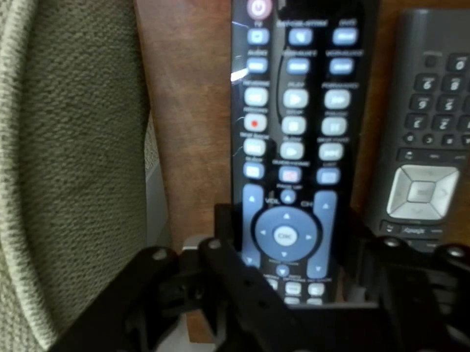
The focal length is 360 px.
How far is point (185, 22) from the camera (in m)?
0.202
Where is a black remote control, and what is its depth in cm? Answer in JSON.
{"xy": [303, 40], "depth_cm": 11.9}
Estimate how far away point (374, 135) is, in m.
0.217
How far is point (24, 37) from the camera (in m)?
0.136
